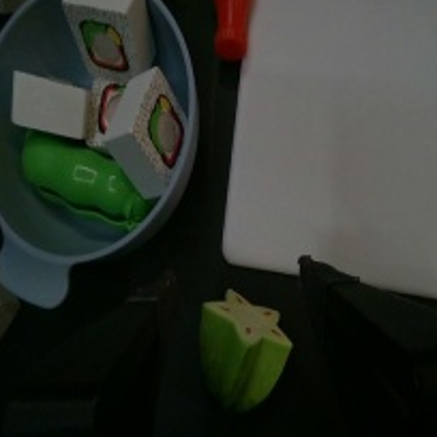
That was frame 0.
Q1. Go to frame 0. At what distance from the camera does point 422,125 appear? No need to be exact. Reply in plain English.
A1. I'd say 19 cm.

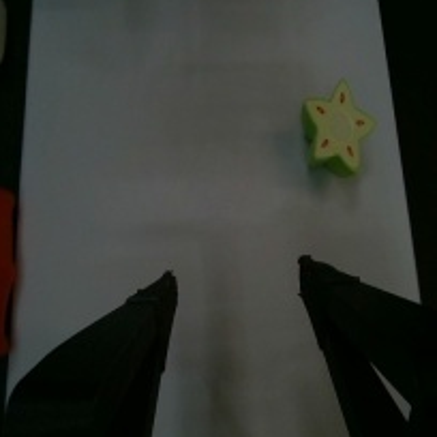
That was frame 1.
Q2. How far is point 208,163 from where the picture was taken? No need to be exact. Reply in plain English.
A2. That's 22 cm.

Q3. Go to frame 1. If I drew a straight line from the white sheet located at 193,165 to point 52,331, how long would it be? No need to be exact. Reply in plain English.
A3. ~11 cm

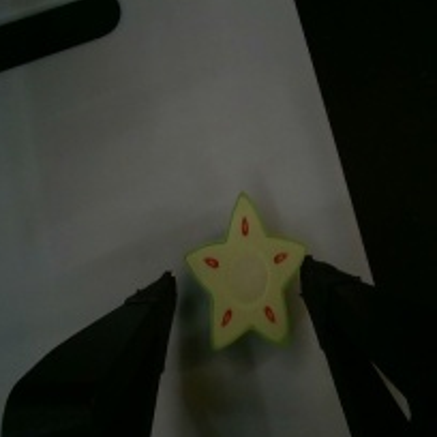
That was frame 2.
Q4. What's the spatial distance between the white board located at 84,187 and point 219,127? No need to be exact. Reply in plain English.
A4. Just about 7 cm.

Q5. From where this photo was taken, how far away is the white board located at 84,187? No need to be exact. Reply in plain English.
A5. I'd estimate 16 cm.

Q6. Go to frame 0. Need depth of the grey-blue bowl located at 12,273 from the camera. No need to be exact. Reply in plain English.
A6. Approximately 21 cm.

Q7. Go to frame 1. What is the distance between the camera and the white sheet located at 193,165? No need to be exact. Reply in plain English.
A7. Roughly 21 cm from the viewpoint.

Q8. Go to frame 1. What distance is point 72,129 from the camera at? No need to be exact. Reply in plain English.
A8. Roughly 21 cm from the viewpoint.

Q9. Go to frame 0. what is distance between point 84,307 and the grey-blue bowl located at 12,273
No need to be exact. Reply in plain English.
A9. About 5 cm.

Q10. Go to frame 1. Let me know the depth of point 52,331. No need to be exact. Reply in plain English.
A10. It's roughly 19 cm from the lens.

